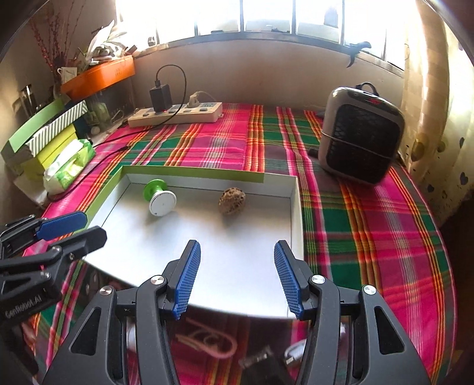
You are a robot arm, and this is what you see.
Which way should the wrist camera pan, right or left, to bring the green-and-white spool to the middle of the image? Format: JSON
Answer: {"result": "left"}
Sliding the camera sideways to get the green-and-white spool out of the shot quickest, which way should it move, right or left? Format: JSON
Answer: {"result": "right"}
